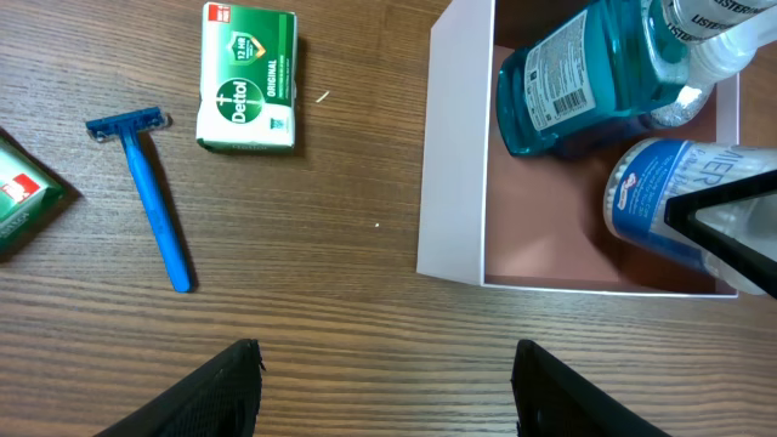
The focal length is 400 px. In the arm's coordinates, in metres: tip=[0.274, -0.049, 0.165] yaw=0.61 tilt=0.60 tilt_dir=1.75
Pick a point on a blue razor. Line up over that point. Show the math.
Blue razor: pixel (123, 126)
Spot straight below the gripper: (314, 288)
Error right in the image ≈ -0.115 m
Error up in the image ≈ 0.097 m
Image right, in the arm's axes = (cos(yaw), sin(yaw)) = (cos(0.61), sin(0.61)) = (0.820, 0.573)
Image up, in the arm's axes = (-sin(yaw), cos(yaw)) = (-0.573, 0.820)
Move = error right · image right + error up · image up = -0.115 · (0.820, 0.573) + 0.097 · (-0.573, 0.820) = (-0.150, 0.014) m
Target = tip + move = (0.274, -0.049) + (-0.150, 0.014) = (0.124, -0.035) m
Distance to move = √((-0.150)² + 0.014²) = 0.151 m
Lined up before moving (within 0.02 m)? 0.151 ≥ 0.02, so no
